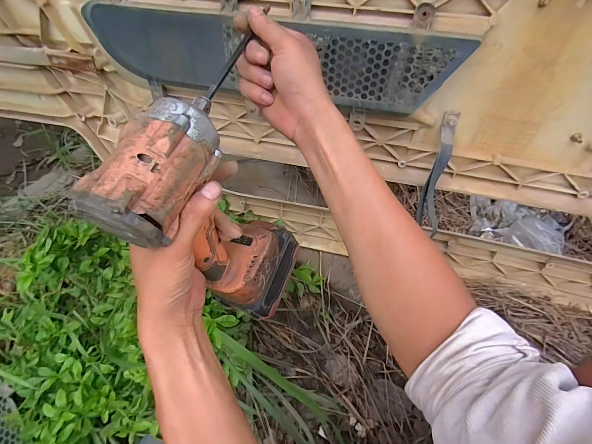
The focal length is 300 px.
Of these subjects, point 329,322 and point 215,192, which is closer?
point 215,192

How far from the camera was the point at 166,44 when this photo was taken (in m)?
0.455

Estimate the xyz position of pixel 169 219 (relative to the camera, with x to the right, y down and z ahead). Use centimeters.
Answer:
(-9.2, -0.1, 22.1)

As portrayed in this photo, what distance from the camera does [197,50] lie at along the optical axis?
44.5cm

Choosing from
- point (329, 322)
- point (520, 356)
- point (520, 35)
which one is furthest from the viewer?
point (329, 322)

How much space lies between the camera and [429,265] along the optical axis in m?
0.256

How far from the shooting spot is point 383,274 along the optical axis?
0.265 metres

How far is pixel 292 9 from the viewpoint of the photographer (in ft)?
1.291

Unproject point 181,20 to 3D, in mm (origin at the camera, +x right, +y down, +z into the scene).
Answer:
(-162, -284, 423)

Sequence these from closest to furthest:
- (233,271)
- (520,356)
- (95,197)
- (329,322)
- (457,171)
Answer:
(95,197) < (520,356) < (233,271) < (457,171) < (329,322)

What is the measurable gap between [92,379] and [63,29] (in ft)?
1.831

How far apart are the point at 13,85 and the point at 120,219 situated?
0.617 metres

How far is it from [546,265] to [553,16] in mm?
424

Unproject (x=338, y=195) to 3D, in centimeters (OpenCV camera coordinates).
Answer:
(4.0, -2.5, 28.6)

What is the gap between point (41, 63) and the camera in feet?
1.708

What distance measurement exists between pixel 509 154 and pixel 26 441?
888 millimetres

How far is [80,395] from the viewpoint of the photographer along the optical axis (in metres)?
0.448

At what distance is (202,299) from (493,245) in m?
0.550

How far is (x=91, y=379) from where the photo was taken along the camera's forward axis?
1.502 ft

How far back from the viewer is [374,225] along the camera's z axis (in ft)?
0.869

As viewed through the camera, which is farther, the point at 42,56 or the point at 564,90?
the point at 42,56

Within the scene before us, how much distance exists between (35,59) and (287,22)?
453 millimetres

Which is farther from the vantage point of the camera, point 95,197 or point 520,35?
point 520,35
